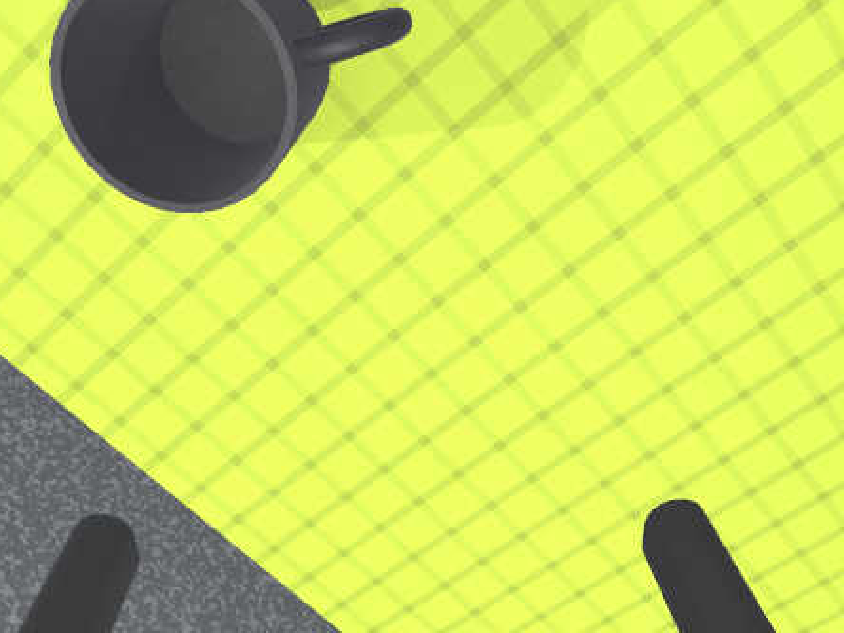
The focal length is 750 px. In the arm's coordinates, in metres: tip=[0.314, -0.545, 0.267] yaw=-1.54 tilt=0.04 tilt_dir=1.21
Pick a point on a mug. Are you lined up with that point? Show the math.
Mug: at (196, 75)
Going straight down, the gripper lands at: (404, 168)
Gap right in the image ≈ -0.087 m
Gap up in the image ≈ 0.042 m
Image right, in the arm's axes = (cos(yaw), sin(yaw)) = (cos(-1.54), sin(-1.54)) = (0.031, -1.000)
Image up, in the arm's axes = (-sin(yaw), cos(yaw)) = (1.000, 0.031)
Move = gap right × image right + gap up × image up = -0.087 × (0.031, -1.000) + 0.042 × (1.000, 0.031) = (0.039, 0.088) m
Goal = tip + move = (0.314, -0.545) + (0.039, 0.088) = (0.353, -0.457) m
Distance to move = √(0.039² + 0.088²) = 0.096 m
Lined up (within 0.02 m)? 0.096 ≥ 0.02, so no
